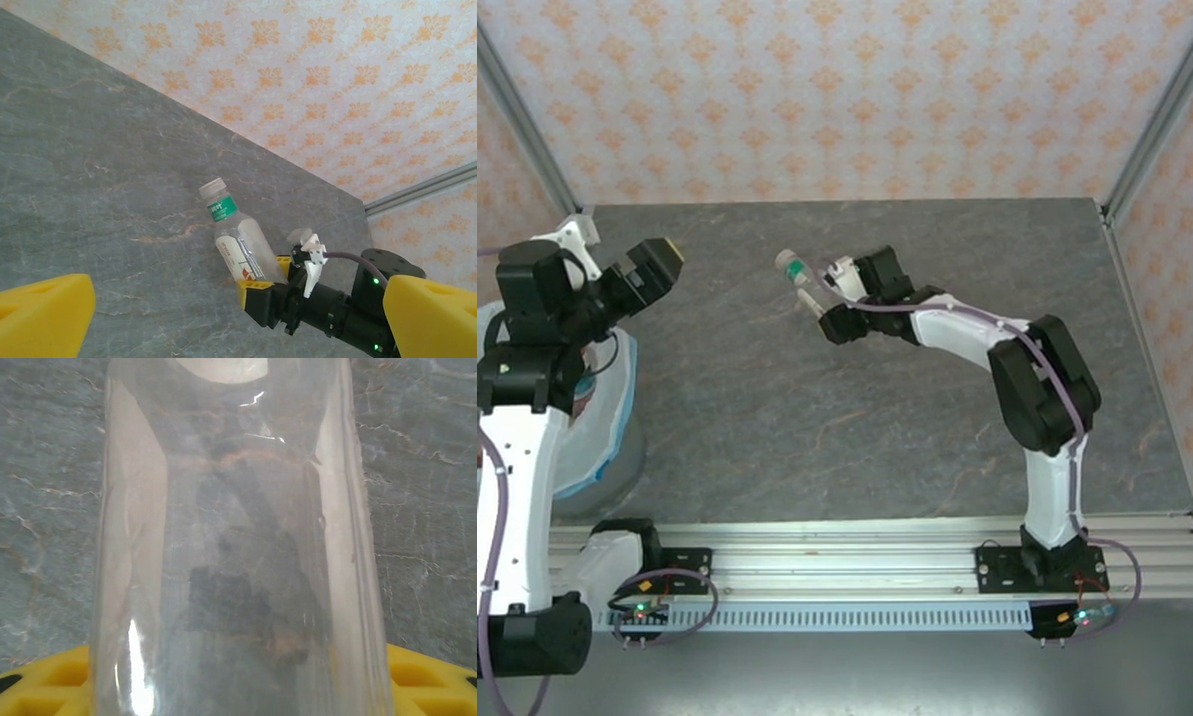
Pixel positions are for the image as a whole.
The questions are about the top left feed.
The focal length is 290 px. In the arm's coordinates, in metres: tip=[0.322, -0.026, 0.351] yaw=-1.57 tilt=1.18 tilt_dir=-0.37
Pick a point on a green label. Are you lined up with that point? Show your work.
Green label: at (221, 210)
Going straight down, the gripper lands at: (32, 349)
Gap right in the image ≈ 0.164 m
Gap up in the image ≈ 0.177 m
Image right, in the arm's axes = (cos(yaw), sin(yaw)) = (cos(-1.57), sin(-1.57)) = (0.001, -1.000)
Image up, in the arm's axes = (-sin(yaw), cos(yaw)) = (1.000, 0.001)
Move = gap right × image right + gap up × image up = 0.164 × (0.001, -1.000) + 0.177 × (1.000, 0.001) = (0.177, -0.164) m
Goal = tip + move = (0.322, -0.026) + (0.177, -0.164) = (0.499, -0.190) m
Distance to move = √(0.177² + (-0.164)²) = 0.241 m
Lined up (within 0.02 m)? 0.241 ≥ 0.02, so no
